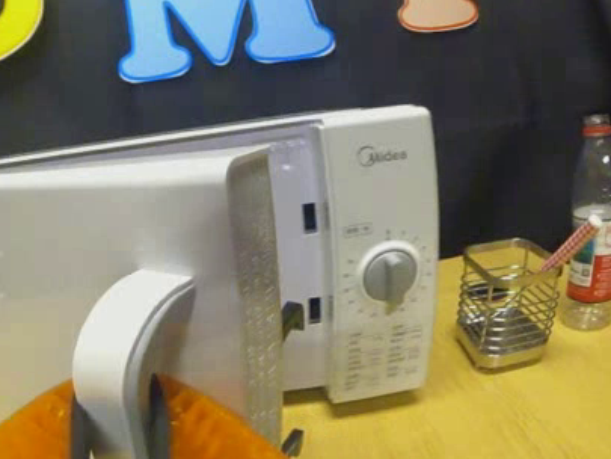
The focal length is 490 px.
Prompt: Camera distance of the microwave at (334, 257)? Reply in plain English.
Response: 310 millimeters or so.

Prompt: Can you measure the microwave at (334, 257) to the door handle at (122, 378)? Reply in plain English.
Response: Straight line: 213 millimeters.

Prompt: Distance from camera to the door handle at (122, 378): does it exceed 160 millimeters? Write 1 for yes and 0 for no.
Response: 0

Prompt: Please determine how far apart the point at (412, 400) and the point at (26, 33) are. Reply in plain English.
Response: Straight line: 776 millimeters.

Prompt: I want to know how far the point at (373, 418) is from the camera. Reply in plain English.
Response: It's 344 millimeters away.

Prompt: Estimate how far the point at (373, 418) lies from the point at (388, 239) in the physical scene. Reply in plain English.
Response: My estimate is 154 millimeters.

